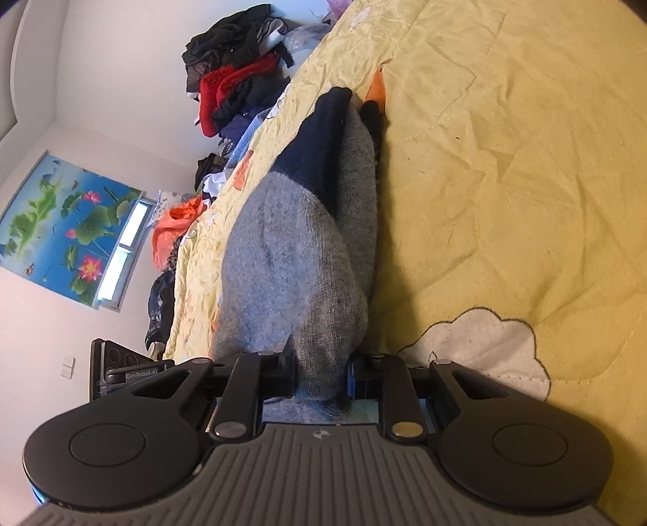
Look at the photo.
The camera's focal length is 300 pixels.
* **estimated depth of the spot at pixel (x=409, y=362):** 11.9 cm.
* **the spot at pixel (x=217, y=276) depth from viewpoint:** 53.2 cm.
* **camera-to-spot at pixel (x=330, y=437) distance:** 5.6 cm.
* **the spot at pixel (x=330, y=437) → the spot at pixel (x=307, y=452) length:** 0.7 cm.
